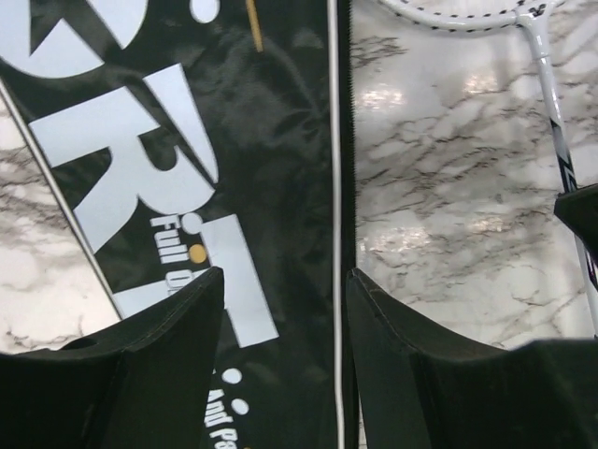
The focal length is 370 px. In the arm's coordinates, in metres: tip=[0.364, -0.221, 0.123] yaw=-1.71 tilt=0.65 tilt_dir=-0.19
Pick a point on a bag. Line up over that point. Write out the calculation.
Bag: at (185, 125)
Spot straight below the gripper: (286, 223)
Offset right in the picture: about -0.063 m
Offset up in the picture: about 0.063 m
Picture right, in the arm's axes = (cos(yaw), sin(yaw)) = (cos(-1.71), sin(-1.71)) = (-0.139, -0.990)
Picture up, in the arm's axes = (-sin(yaw), cos(yaw)) = (0.990, -0.139)
Move = offset right * picture right + offset up * picture up = -0.063 * (-0.139, -0.990) + 0.063 * (0.990, -0.139) = (0.071, 0.054) m
New position = tip + move = (0.364, -0.221) + (0.071, 0.054) = (0.435, -0.167) m
Length of the move = sqrt(0.071^2 + 0.054^2) = 0.089 m
Already lined up (within 0.02 m)? 0.089 >= 0.02, so no
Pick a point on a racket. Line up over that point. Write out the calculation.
Racket: at (465, 16)
Spot straight below the gripper: (286, 223)
Offset right in the picture: about 0.111 m
Offset up in the picture: about 0.129 m
Picture right, in the arm's axes = (cos(yaw), sin(yaw)) = (cos(-1.71), sin(-1.71)) = (-0.139, -0.990)
Picture up, in the arm's axes = (-sin(yaw), cos(yaw)) = (0.990, -0.139)
Move = offset right * picture right + offset up * picture up = 0.111 * (-0.139, -0.990) + 0.129 * (0.990, -0.139) = (0.112, -0.128) m
New position = tip + move = (0.364, -0.221) + (0.112, -0.128) = (0.476, -0.349) m
Length of the move = sqrt(0.112^2 + (-0.128)^2) = 0.170 m
Already lined up (within 0.02 m)? 0.170 >= 0.02, so no
